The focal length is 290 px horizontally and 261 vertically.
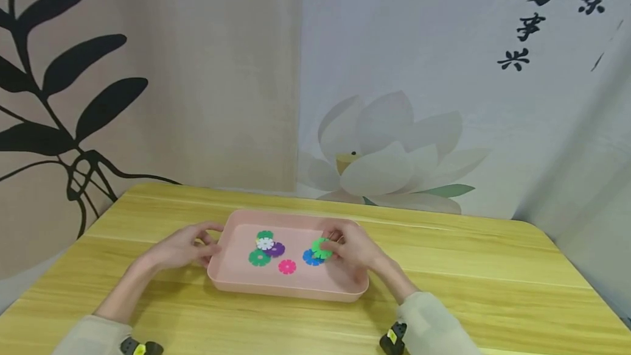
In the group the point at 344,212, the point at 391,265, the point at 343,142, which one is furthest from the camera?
the point at 344,212

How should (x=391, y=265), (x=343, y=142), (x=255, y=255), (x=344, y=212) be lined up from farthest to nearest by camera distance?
(x=344, y=212), (x=343, y=142), (x=255, y=255), (x=391, y=265)

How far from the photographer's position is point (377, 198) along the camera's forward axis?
712 millimetres

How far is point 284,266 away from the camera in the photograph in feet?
1.775

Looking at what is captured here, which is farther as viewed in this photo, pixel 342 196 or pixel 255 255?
pixel 342 196

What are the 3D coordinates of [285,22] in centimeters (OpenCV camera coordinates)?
(-4.8, -27.1, 45.0)

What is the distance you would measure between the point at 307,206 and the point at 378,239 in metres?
0.175

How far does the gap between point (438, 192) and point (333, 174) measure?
0.251 m

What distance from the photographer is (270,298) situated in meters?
0.487

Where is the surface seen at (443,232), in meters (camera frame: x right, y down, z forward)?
(0.289, 0.137, 0.671)

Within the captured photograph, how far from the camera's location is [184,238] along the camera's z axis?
44.5 centimetres

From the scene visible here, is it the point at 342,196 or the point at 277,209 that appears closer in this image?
the point at 277,209

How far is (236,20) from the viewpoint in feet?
1.488

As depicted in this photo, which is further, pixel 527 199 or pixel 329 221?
pixel 527 199

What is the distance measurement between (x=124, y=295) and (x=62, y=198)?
259 millimetres

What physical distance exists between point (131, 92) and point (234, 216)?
335 mm

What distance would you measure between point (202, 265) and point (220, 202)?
0.184 metres

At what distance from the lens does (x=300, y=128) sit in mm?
594

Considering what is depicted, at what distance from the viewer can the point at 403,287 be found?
1.378 ft

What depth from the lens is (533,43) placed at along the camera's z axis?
1.580ft

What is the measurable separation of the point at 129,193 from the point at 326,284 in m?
0.499

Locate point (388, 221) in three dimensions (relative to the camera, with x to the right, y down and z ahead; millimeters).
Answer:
(167, 111, 682)

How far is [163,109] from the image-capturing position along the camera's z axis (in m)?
0.569
